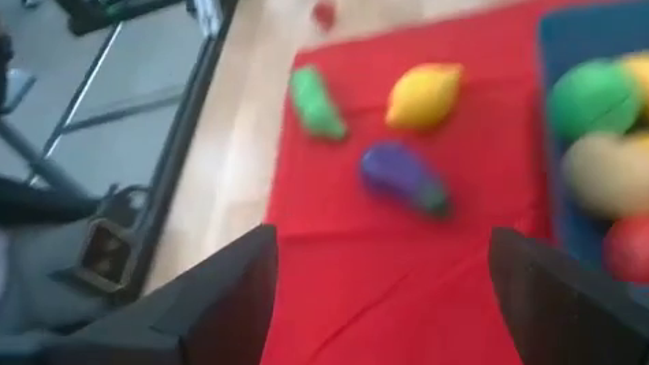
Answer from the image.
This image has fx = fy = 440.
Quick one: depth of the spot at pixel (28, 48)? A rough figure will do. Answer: 3176 millimeters.
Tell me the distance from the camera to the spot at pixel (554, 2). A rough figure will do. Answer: 361 millimeters.
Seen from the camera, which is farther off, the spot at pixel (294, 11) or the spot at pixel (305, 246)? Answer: The spot at pixel (294, 11).
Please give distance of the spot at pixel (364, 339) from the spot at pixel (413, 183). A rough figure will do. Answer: 99 millimeters.
